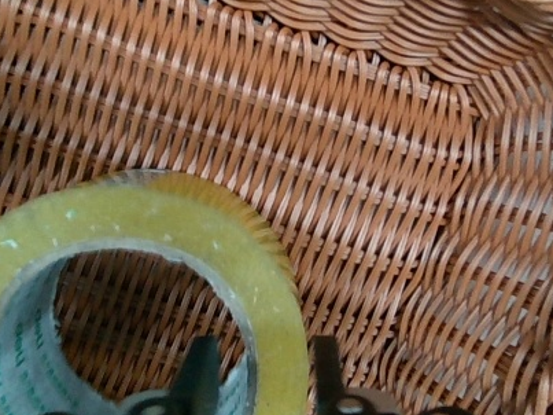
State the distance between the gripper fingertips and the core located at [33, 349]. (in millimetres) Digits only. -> 85
